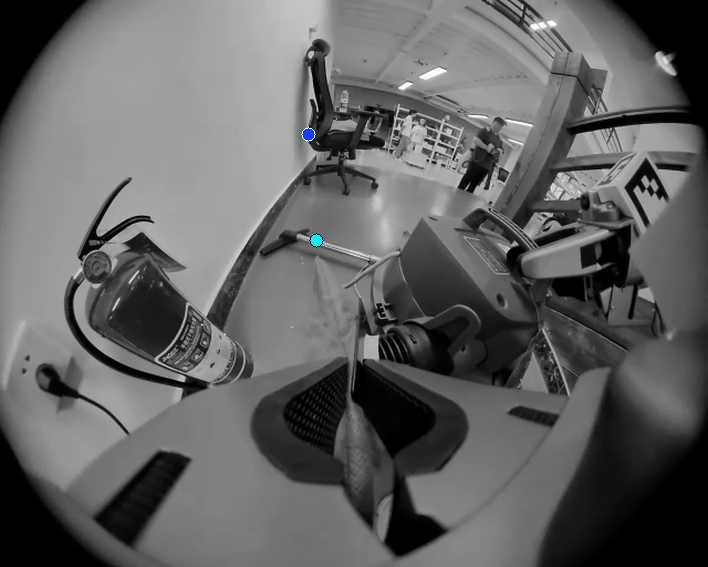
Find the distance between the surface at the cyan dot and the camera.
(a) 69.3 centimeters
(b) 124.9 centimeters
a
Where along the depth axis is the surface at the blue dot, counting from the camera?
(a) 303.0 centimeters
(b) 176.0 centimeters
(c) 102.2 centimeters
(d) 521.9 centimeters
c
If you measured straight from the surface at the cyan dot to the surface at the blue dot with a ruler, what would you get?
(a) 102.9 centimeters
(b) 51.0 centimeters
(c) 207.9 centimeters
a
